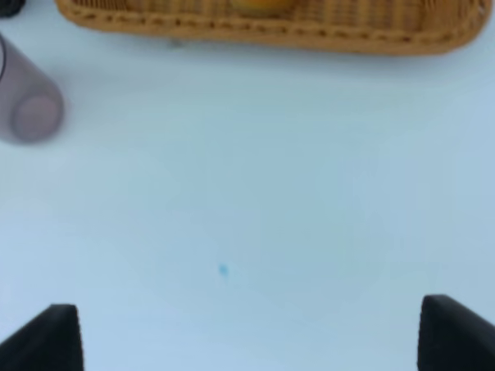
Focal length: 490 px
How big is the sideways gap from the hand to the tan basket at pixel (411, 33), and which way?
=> That's 12 cm to the right.
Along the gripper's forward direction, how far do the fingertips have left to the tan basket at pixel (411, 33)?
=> The tan basket at pixel (411, 33) is 26 cm ahead.
